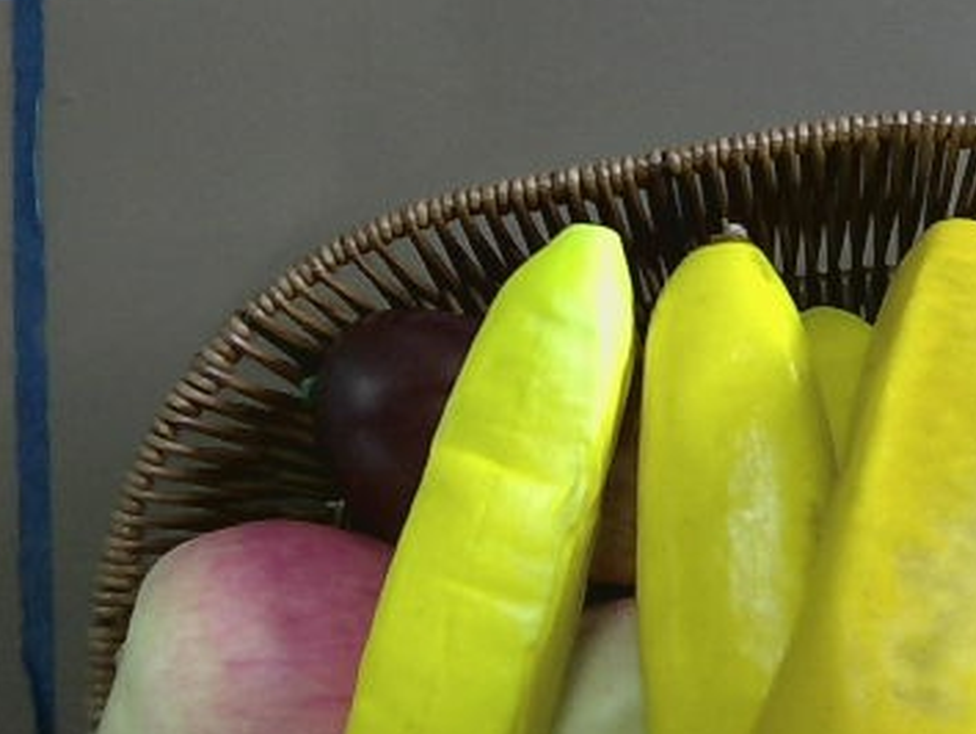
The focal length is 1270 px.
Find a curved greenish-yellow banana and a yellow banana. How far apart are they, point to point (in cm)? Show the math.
Curved greenish-yellow banana: at (478, 611), depth ~ 23.3 cm
Yellow banana: at (734, 437), depth ~ 24.1 cm
Difference across the image ~ 5.6 cm
Depth difference = 24.1 - 23.3 = 0.8 cm
Total distance = sqrt(difference across the image**2 + depth difference**2) = sqrt(5.6**2 + 0.8**2) = 5.7 cm
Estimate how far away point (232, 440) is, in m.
0.319
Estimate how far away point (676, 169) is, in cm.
30.0
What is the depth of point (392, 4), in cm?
35.9
